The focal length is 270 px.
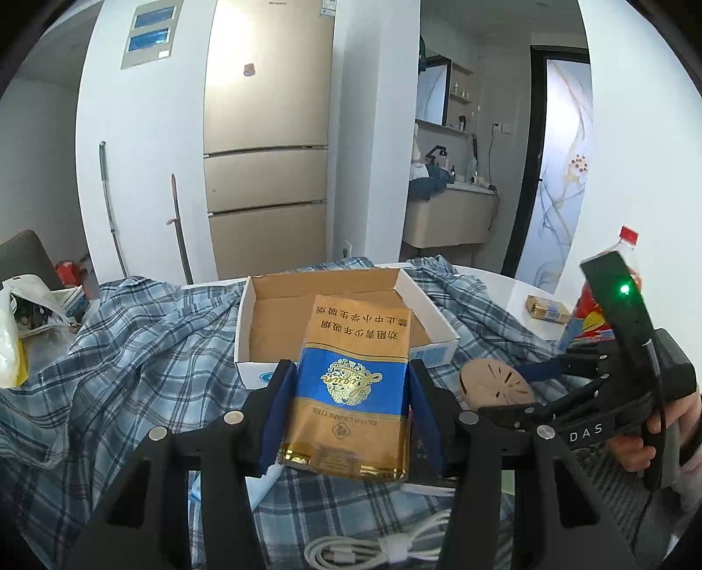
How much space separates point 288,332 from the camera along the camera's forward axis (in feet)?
1.118

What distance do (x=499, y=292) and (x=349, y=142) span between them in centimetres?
129.7

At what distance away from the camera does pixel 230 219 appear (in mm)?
1017

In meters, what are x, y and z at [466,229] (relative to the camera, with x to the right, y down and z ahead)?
(0.794, -0.453, 1.701)

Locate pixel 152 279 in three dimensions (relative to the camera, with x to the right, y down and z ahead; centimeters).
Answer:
(-127.7, -10.7, 138.9)

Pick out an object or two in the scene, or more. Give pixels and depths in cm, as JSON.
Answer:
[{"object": "glossy foil-wrapped cigarette pack", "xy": [351, 390], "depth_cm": 10.7}]

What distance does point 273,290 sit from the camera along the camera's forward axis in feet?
1.311

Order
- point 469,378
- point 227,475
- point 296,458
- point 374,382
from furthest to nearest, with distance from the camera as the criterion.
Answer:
point 469,378
point 374,382
point 296,458
point 227,475

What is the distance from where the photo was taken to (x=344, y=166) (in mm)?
1503

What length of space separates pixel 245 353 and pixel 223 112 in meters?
0.998

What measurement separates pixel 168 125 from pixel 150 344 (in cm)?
147.2

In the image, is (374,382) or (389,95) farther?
(389,95)

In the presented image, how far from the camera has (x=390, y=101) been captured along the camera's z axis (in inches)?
42.74

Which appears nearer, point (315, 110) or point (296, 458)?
point (296, 458)

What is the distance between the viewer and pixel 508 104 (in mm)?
1438

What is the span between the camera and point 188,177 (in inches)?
48.13

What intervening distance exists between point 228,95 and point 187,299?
2.917 ft

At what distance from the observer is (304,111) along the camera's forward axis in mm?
909
